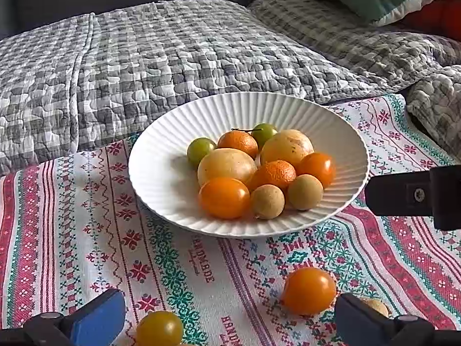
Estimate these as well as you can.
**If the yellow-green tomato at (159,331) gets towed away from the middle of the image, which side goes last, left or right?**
right

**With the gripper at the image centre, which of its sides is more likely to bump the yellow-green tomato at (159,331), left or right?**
left

